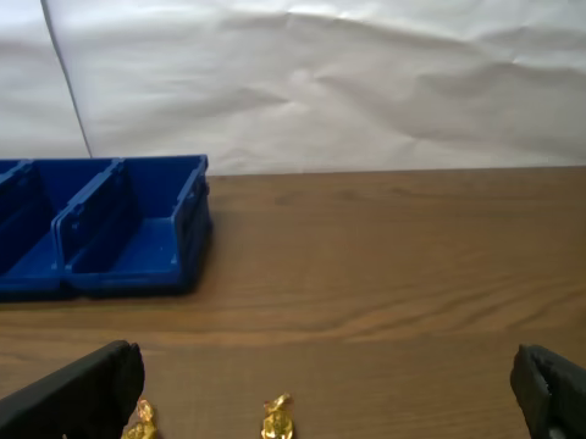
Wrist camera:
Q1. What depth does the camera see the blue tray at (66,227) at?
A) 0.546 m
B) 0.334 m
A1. B)

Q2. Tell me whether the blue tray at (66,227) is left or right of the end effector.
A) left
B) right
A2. A)

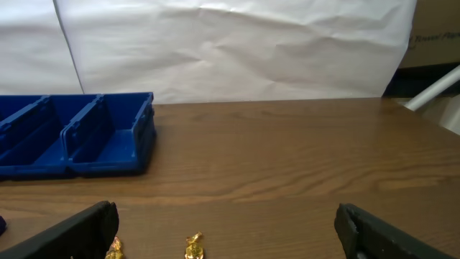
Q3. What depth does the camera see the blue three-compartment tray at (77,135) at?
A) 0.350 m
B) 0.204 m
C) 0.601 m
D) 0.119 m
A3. A)

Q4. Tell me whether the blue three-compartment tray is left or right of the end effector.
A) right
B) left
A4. B)

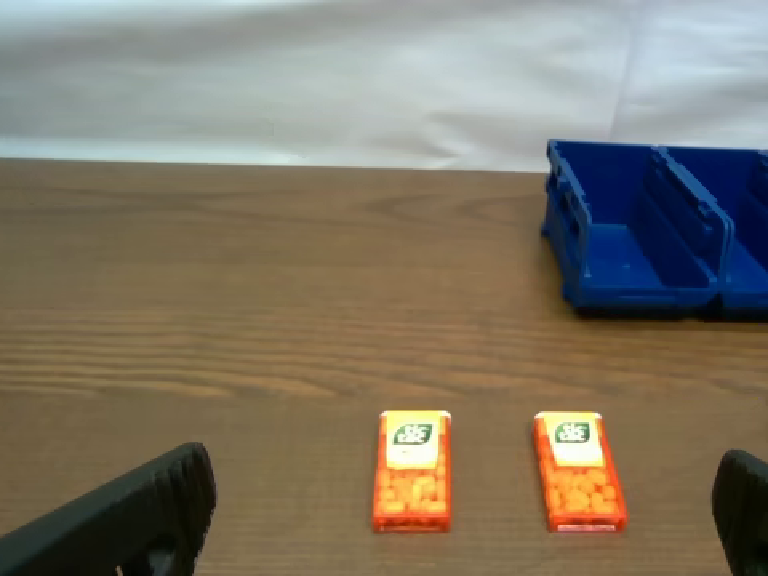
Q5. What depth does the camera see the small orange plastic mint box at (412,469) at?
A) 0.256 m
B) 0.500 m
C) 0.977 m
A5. A)

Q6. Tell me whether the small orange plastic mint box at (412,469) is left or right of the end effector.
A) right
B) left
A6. B)

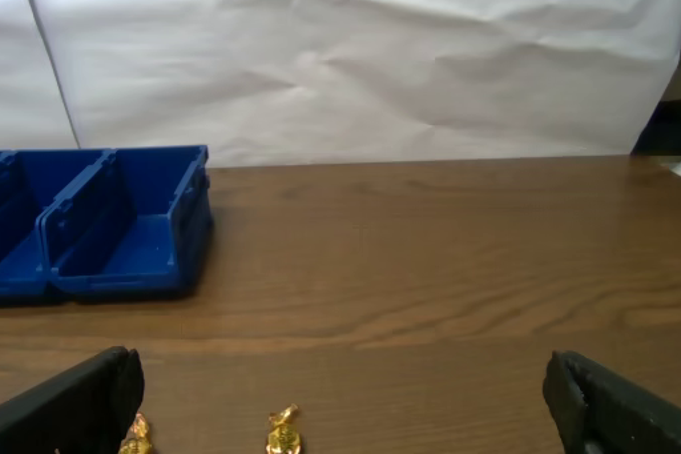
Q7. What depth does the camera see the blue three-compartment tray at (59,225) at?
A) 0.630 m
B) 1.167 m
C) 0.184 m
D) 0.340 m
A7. D)

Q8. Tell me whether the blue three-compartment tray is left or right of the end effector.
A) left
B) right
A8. A)

